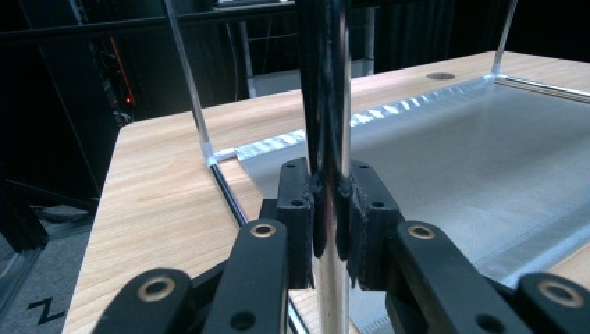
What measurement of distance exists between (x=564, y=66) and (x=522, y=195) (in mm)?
474

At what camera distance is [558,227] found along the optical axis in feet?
0.712

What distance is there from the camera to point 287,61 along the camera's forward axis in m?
1.870

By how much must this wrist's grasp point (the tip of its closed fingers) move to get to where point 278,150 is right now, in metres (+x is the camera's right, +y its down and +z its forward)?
(-0.029, -0.027, 0.239)

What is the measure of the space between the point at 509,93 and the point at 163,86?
1.623 m

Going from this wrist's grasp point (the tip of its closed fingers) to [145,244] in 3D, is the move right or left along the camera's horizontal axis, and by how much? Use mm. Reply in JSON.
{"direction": "left", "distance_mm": 128}

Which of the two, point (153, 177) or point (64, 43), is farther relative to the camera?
point (64, 43)

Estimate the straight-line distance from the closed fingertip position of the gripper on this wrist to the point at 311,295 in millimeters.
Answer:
102

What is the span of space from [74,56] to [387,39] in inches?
72.92

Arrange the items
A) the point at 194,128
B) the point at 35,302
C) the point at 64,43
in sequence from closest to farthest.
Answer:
1. the point at 194,128
2. the point at 35,302
3. the point at 64,43

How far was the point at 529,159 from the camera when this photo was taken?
0.297 meters

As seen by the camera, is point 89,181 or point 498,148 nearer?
point 498,148

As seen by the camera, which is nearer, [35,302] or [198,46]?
[35,302]

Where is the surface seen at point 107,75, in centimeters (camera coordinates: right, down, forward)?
(-99.5, -48.7, 158.8)

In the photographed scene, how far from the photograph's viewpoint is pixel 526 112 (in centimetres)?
39.4

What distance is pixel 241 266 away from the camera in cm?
6.1

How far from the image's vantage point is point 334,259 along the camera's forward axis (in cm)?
8.8

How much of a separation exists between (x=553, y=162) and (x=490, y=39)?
1296mm

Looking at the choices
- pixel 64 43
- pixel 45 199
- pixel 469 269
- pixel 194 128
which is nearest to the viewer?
pixel 469 269

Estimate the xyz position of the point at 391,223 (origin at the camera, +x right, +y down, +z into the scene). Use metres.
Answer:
(0.024, 0.014, 0.077)

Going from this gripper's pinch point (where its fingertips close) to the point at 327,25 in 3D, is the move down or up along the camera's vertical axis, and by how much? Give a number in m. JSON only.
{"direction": "up", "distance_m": 0.039}

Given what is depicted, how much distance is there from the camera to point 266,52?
5.825 ft

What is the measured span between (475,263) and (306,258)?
167 mm

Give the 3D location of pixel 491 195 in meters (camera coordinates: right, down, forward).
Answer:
(0.165, 0.023, 0.253)

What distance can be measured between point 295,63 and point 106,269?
1832mm

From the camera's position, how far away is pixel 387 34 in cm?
210.5

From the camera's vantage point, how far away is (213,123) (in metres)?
0.449
